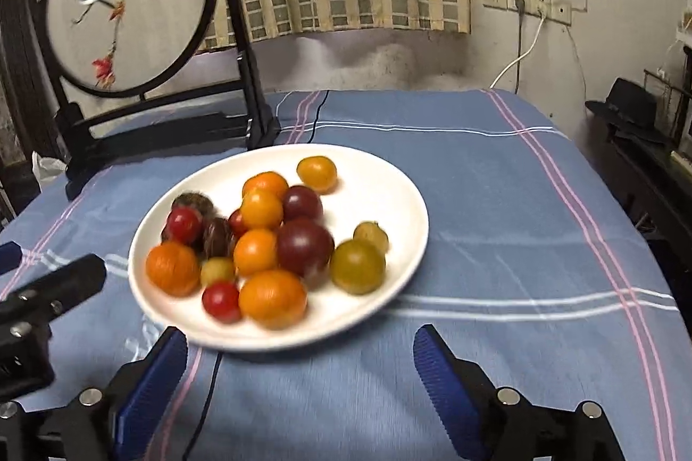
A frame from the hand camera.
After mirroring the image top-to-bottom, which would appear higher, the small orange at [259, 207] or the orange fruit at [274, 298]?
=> The orange fruit.
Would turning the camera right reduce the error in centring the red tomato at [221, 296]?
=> No.
